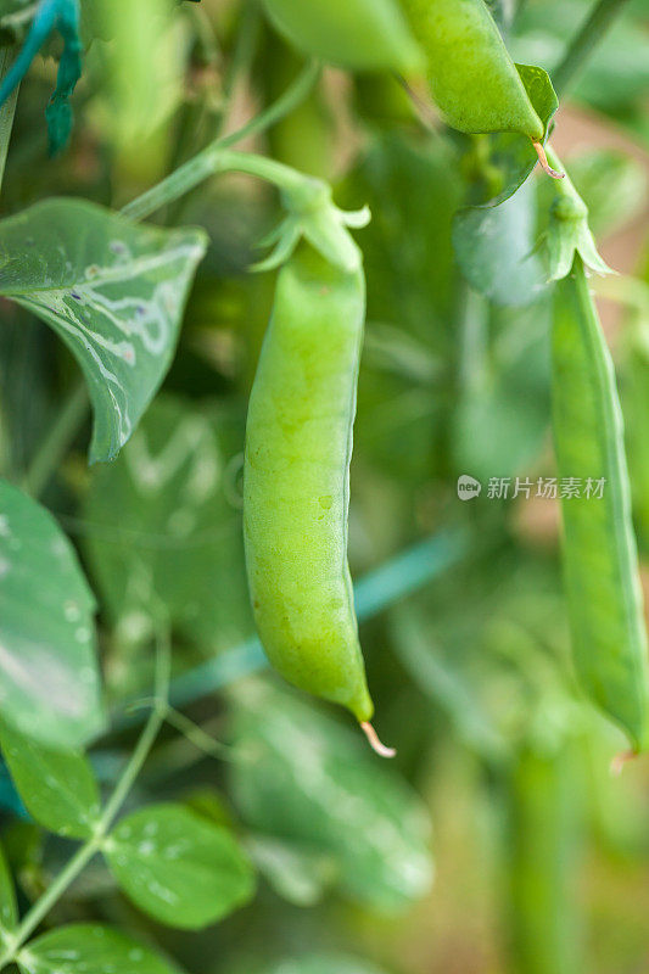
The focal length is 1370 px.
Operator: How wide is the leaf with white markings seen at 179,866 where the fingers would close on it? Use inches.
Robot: About 0.8 inches
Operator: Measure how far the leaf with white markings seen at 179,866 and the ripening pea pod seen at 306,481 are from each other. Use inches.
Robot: About 3.3 inches
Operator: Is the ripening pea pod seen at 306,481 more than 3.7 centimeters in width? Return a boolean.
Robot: False
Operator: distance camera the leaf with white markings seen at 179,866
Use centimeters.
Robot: About 24.0 centimeters
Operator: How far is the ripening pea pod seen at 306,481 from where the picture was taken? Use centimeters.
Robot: About 19.7 centimeters
